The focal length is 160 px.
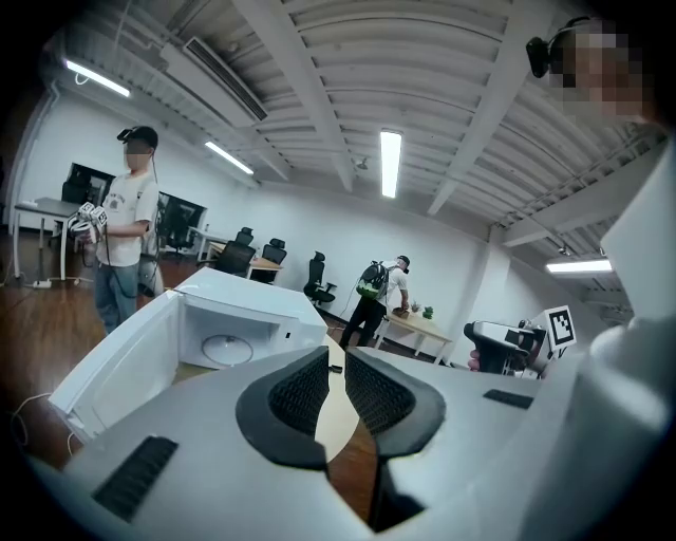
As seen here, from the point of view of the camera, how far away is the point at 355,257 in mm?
3216

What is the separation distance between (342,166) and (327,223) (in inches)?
48.97

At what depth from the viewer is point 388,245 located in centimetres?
305.5

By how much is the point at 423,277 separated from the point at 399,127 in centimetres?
249.6

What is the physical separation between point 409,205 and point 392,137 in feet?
6.422

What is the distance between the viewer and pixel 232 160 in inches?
100.31

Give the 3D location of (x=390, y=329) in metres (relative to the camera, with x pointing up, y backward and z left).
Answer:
(-1.212, -3.027, -1.032)

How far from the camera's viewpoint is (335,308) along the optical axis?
329.4cm

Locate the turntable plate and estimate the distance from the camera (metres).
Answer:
(225, 350), 0.461 metres

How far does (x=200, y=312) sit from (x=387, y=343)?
319.2 cm

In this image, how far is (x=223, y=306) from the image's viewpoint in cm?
37.1

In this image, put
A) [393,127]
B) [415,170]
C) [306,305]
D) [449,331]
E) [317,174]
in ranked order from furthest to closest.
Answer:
[317,174] → [449,331] → [415,170] → [393,127] → [306,305]

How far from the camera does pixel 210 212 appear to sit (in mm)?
3637

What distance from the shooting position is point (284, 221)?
3.667 m

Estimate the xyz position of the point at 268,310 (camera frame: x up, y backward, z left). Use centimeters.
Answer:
(-12.3, -44.9, 21.0)

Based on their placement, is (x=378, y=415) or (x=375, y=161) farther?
(x=375, y=161)

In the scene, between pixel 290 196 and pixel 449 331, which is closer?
pixel 449 331

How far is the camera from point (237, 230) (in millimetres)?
4017
